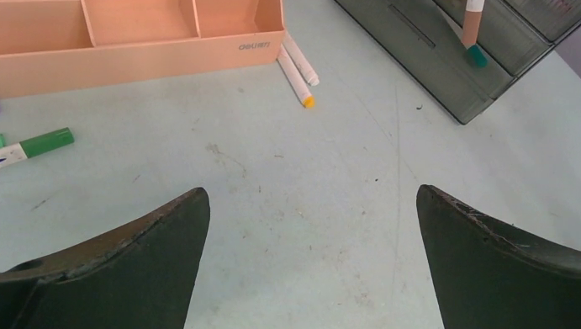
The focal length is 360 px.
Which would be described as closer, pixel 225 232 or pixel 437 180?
pixel 225 232

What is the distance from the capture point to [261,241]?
280 mm

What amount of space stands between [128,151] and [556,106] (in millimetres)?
552

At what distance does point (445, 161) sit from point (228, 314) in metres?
0.263

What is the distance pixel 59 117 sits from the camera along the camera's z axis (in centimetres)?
28.5

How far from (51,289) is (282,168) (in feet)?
0.835

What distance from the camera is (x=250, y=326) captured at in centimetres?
24.9

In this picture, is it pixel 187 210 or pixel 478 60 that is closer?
pixel 187 210

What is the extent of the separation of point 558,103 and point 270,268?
1.620 feet

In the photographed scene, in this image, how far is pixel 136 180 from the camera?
277mm

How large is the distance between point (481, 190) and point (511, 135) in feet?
0.378

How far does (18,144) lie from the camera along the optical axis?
0.840ft

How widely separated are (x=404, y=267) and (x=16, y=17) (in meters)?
0.344

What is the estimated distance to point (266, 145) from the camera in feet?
1.062

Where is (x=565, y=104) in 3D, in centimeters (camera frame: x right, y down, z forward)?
(40.4, -8.7, 49.8)

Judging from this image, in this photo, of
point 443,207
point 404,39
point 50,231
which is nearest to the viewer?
point 443,207

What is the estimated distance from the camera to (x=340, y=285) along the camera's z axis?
28.0 cm

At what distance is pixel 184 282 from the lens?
0.125 m

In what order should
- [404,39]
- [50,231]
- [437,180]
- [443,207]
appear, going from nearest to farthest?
[443,207] → [50,231] → [437,180] → [404,39]

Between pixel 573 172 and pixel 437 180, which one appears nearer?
pixel 437 180

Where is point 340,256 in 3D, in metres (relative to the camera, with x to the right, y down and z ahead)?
(0.040, 0.074, 0.292)

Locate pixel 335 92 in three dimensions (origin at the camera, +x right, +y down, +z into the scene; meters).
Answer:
(0.048, -0.077, 0.380)

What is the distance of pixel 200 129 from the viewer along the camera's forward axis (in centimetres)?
31.3
